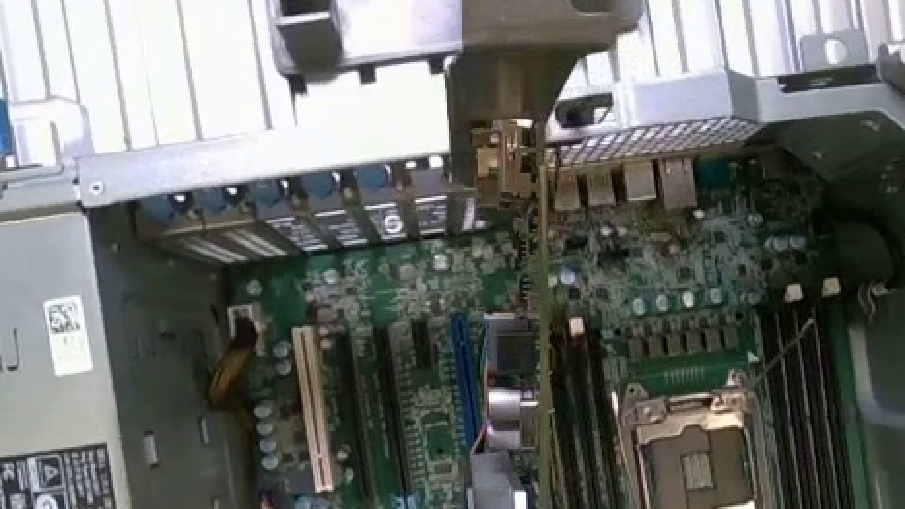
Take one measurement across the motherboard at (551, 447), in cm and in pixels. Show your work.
Actual size ≈ 31.9 cm
Opposite edges: (262, 471), (858, 422)
Apparent size = √((858 − 262)² + (471 − 422)²) = 598 px
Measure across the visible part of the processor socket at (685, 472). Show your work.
Actual size ≈ 7.5 cm
Opposite edges: (627, 480), (766, 461)
Apparent size = √((766 − 627)² + (480 − 461)²) = 140 px
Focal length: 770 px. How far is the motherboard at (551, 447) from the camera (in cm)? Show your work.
Distance from the camera = focal length × actual size ÷ apparent size = 770 × 31.9 ÷ 598 = 41.1 cm
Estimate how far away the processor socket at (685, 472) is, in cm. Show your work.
Distance from the camera = focal length × actual size ÷ apparent size = 770 × 7.5 ÷ 140 = 41.2 cm
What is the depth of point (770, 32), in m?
0.425
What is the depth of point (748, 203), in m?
0.406
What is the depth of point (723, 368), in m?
0.408
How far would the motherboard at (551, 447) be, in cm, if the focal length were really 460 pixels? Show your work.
Distance from the camera = focal length × actual size ÷ apparent size = 460 × 31.9 ÷ 598 = 24.5 cm
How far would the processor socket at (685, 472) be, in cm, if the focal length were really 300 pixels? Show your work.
Distance from the camera = focal length × actual size ÷ apparent size = 300 × 7.5 ÷ 140 = 16.1 cm
